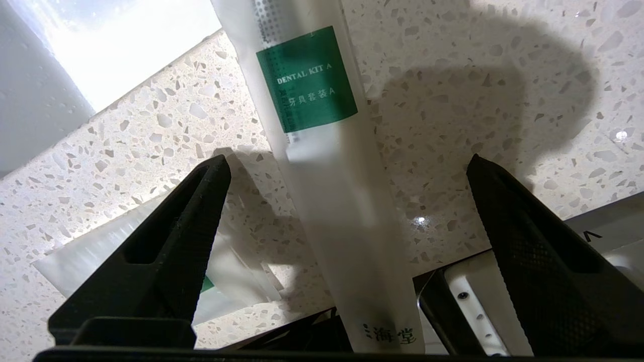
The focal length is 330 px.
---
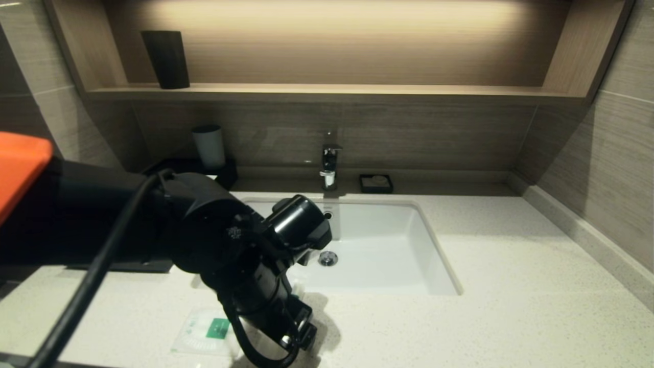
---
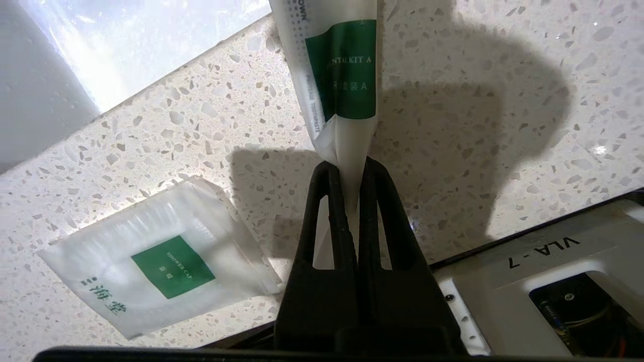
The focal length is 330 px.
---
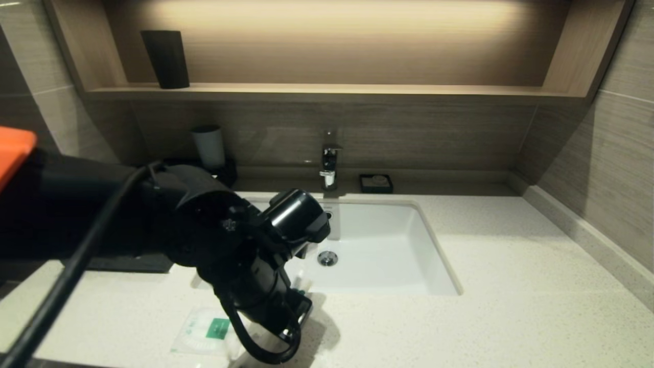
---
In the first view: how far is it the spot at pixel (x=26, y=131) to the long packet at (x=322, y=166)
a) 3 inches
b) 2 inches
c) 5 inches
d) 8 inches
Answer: d
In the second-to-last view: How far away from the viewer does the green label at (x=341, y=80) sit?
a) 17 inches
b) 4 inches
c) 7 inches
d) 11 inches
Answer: b
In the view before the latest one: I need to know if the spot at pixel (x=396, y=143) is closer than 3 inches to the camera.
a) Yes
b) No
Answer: b
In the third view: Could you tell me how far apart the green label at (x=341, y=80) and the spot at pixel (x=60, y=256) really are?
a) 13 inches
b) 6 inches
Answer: b
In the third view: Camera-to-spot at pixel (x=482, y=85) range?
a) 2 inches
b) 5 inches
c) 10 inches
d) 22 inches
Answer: b
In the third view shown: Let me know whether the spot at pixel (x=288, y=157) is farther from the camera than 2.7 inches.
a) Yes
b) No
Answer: a
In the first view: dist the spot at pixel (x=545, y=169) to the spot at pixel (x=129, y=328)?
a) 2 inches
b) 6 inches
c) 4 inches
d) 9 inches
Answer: b
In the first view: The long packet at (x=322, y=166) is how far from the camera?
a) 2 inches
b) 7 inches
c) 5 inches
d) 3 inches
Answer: c
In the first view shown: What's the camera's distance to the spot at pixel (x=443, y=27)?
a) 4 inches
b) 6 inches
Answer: a
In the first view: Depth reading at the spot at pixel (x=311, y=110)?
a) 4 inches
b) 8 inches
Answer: a
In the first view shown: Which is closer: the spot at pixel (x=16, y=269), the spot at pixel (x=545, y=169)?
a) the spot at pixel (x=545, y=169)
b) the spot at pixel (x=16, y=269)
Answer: a
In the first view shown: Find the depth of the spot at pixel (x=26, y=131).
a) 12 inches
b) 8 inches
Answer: b
